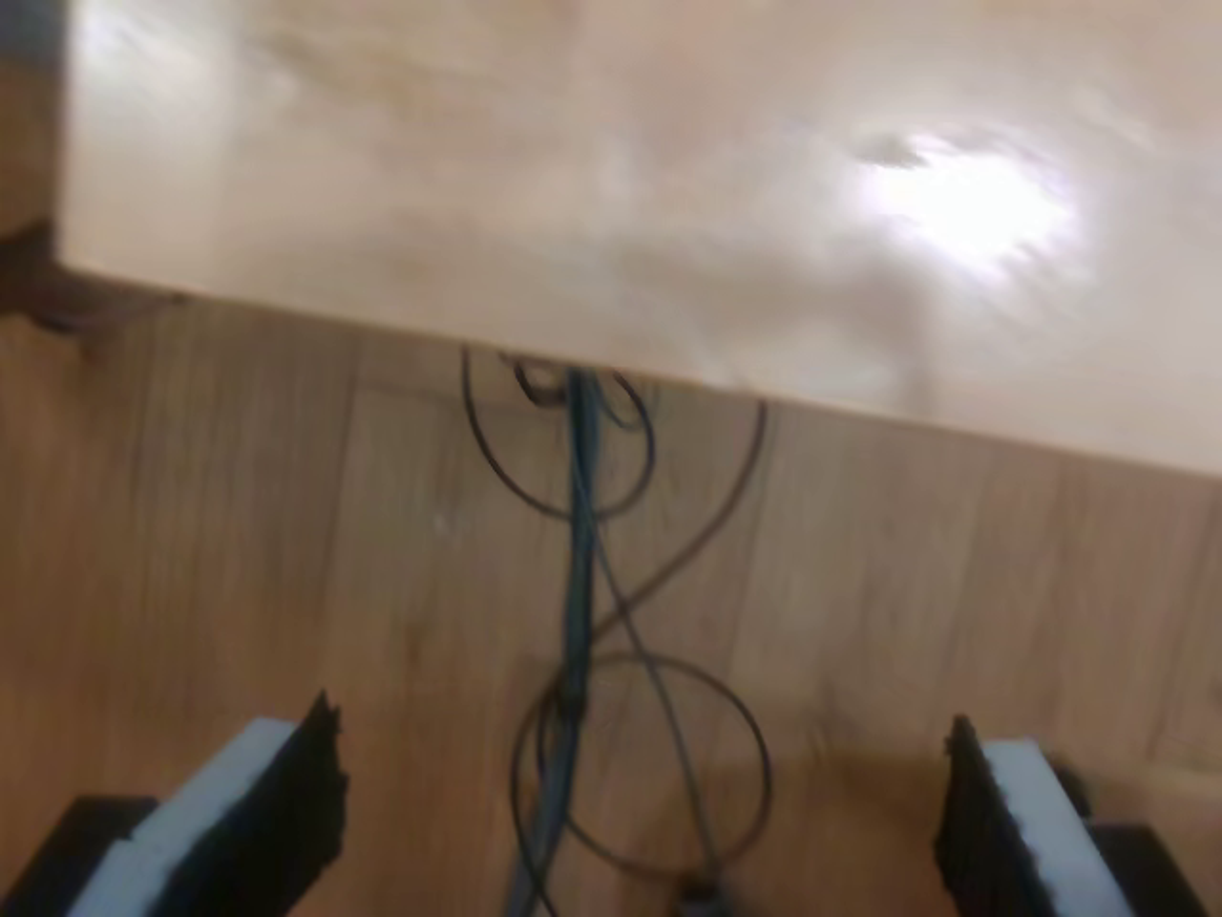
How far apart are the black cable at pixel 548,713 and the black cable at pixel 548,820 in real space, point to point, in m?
about 0.09 meters

